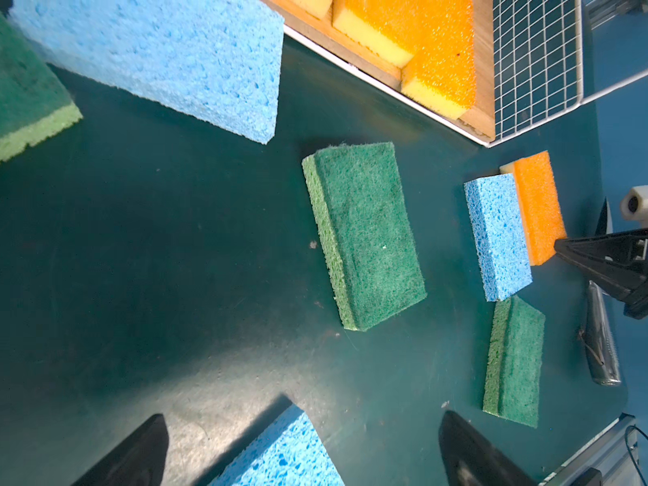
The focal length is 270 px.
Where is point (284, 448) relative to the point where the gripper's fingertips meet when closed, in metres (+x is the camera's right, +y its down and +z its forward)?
(-0.015, 0.052, 0.054)

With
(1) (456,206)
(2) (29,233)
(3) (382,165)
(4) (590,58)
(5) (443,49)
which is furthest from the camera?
(4) (590,58)

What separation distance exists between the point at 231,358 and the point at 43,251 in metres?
0.10

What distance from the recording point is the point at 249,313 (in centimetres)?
15.9

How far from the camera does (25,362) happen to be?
10.4cm

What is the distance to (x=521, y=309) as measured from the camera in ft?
0.98

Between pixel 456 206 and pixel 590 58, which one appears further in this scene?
pixel 590 58

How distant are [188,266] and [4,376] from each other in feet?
0.27

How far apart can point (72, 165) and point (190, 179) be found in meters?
0.05

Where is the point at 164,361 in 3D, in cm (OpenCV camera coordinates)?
(-8.2, 5.7, 13.2)

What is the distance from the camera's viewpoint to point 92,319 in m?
0.12

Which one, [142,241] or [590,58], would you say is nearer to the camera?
[142,241]

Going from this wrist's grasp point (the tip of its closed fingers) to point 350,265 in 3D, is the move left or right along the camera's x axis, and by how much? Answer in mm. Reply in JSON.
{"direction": "right", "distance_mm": 24}

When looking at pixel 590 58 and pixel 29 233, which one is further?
pixel 590 58

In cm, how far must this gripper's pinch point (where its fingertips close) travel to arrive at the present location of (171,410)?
8.6

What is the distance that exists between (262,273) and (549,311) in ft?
1.30

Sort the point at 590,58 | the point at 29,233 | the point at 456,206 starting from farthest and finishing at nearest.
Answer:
1. the point at 590,58
2. the point at 456,206
3. the point at 29,233

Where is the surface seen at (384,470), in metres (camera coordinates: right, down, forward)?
(0.046, 0.163, 0.203)

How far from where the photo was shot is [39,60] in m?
0.10

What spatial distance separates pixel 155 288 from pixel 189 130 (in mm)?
83

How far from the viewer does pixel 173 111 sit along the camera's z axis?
14.7cm

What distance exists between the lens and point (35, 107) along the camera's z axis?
0.10m

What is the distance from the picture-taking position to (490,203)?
291mm

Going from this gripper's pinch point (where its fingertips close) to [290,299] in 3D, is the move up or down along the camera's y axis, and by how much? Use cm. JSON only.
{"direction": "up", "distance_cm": 2.1}

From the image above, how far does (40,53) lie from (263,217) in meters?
0.12

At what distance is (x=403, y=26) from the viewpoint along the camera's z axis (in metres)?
0.21

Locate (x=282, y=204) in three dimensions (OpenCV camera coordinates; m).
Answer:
(-0.028, -0.023, 0.178)
